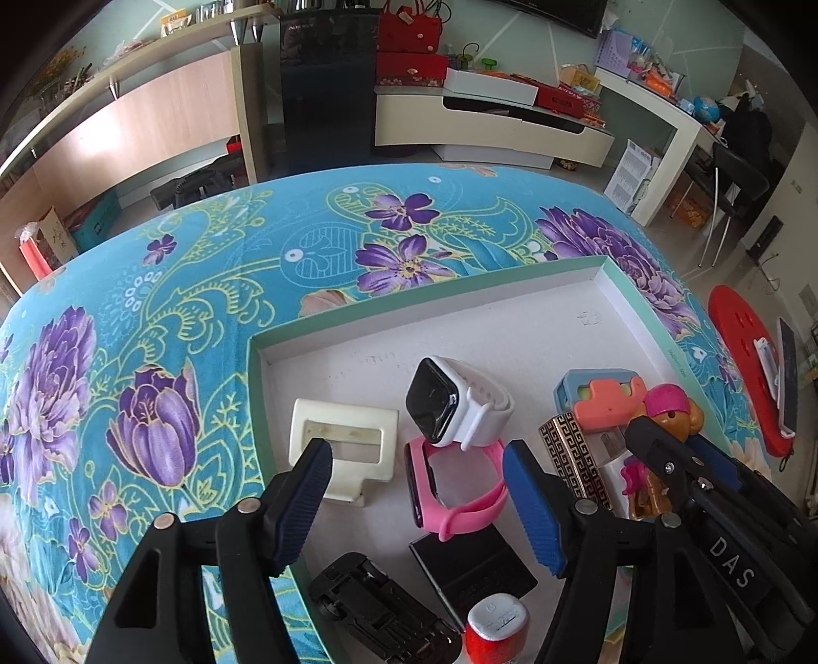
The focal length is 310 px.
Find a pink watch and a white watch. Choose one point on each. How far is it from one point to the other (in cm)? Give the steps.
Pink watch: at (470, 517), depth ~ 11.4 cm
White watch: at (453, 402), depth ~ 13.2 cm
Difference in the image plane ~ 4.6 cm
Depth difference = 13.2 - 11.4 = 1.8 cm
Distance = sqrt(difference in the image plane**2 + depth difference**2) = sqrt(4.6**2 + 1.8**2) = 4.9 cm
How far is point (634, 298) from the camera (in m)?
0.221
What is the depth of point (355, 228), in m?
0.252
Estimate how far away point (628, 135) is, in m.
1.341
